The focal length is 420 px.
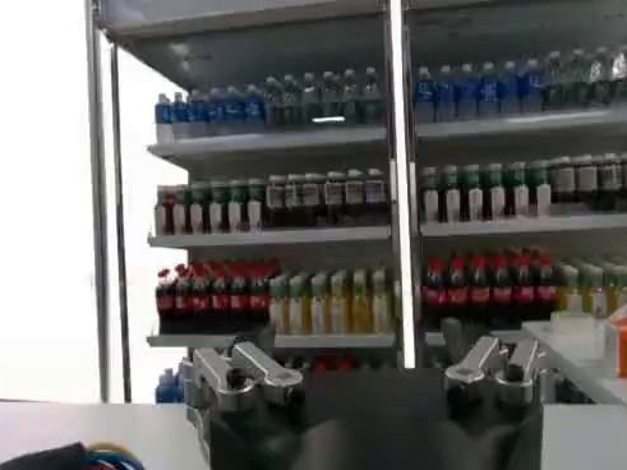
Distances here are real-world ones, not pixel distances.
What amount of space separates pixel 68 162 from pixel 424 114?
197.1cm

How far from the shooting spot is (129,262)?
2321 millimetres

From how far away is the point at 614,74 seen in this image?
1315 millimetres

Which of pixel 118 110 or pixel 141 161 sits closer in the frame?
pixel 118 110

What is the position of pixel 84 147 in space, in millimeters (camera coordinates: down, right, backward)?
(-471, -1226, -2394)

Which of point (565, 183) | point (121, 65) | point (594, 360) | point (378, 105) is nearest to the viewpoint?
point (594, 360)

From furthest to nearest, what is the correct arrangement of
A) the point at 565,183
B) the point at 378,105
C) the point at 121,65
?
the point at 121,65
the point at 378,105
the point at 565,183

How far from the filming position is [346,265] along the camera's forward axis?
1765 millimetres

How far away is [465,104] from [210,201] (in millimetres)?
978

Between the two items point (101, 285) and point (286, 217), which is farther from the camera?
point (101, 285)

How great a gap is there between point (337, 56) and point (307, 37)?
0.535 ft

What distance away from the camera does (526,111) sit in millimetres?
1391

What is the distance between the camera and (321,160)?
1711 mm

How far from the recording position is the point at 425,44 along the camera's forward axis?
1.545 metres

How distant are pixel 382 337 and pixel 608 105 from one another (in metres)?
1.086

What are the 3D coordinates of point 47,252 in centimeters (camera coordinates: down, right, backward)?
(9.6, -145.6, -244.8)

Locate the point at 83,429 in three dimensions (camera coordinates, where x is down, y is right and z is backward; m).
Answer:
(0.292, -0.344, -0.657)

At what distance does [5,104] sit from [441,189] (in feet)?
8.071

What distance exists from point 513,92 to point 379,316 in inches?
34.67

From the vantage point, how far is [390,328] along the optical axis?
4.565 feet

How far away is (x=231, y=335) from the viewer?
1.495 m

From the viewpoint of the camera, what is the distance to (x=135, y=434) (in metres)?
0.626

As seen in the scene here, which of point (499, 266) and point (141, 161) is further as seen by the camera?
point (141, 161)
